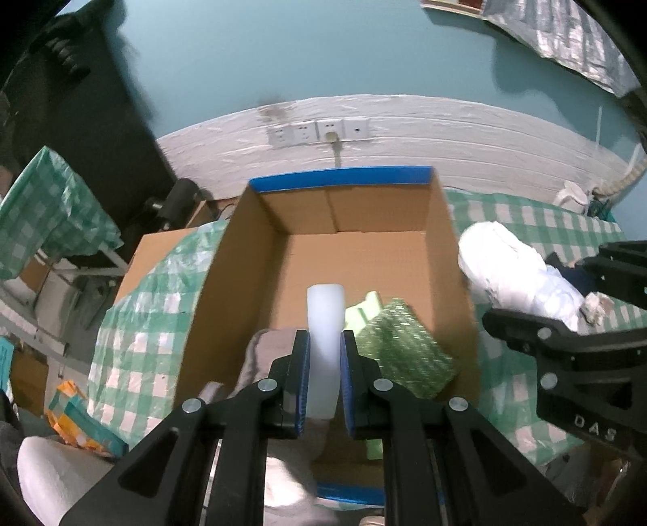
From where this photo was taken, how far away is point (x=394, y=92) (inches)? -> It's 22.2 in away.
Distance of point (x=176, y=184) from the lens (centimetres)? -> That's 85.7 cm.
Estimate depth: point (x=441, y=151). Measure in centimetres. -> 70.2 cm, roughly.
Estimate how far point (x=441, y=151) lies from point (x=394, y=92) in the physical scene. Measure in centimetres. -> Estimated: 26.4 cm.
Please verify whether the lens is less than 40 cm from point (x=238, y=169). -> no
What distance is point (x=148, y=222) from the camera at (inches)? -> Close to 32.0 in.
